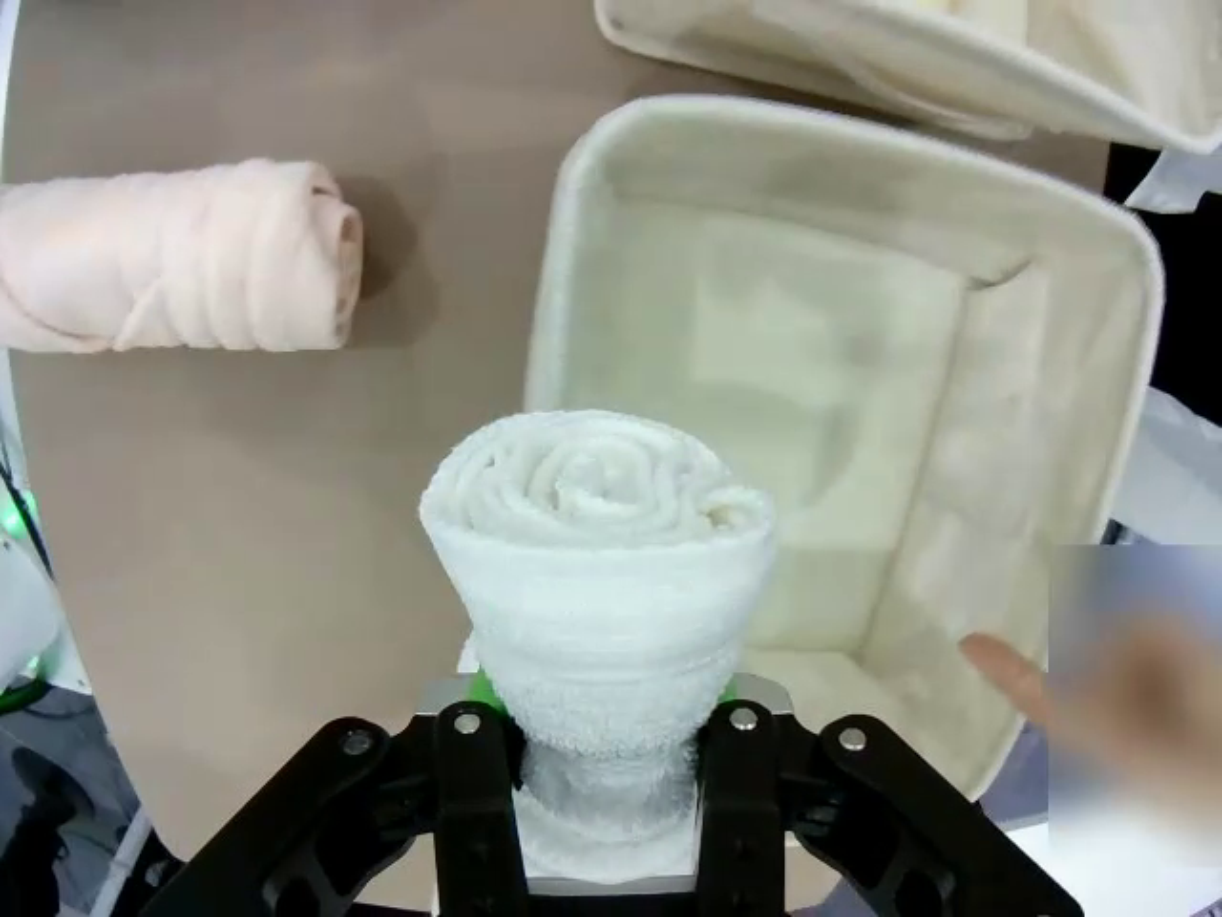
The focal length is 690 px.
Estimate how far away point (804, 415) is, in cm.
32.7
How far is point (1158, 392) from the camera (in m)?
0.422
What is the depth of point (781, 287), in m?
0.301
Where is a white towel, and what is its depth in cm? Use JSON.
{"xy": [604, 553], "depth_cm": 9.6}
